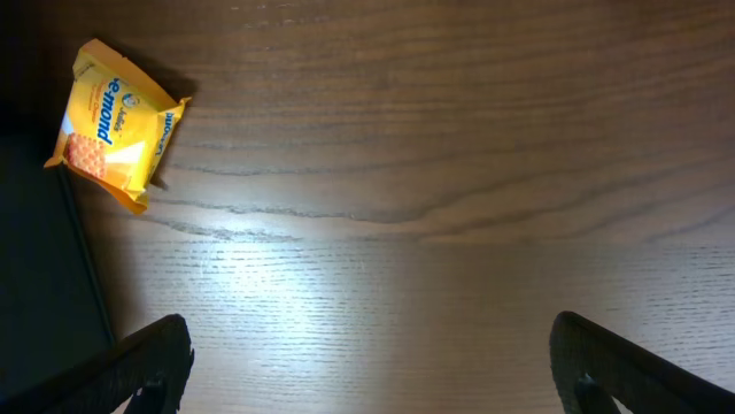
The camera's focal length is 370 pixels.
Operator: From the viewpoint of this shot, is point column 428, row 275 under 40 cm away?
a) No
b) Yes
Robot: b
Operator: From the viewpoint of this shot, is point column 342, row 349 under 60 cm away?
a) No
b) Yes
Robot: b
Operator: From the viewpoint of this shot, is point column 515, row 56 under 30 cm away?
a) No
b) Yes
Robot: b
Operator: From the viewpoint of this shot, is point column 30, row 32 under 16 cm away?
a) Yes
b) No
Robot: b
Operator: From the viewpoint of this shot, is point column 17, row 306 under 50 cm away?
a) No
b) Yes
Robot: b
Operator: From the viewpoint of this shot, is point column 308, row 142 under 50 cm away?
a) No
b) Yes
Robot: b
